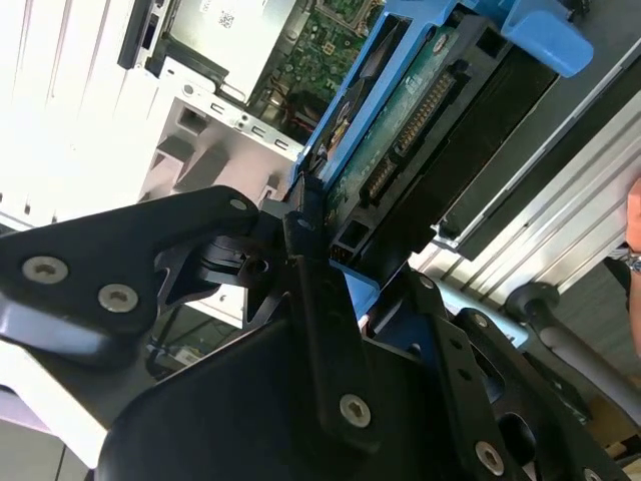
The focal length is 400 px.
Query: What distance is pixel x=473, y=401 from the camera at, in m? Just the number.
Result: 0.083
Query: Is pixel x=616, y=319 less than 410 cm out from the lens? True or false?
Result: True
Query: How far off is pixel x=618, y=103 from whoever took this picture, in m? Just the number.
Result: 0.308
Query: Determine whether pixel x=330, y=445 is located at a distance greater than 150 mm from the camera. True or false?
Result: False
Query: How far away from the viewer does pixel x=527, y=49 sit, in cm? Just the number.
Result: 9.3
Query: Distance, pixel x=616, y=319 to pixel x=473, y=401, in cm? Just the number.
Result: 225.3
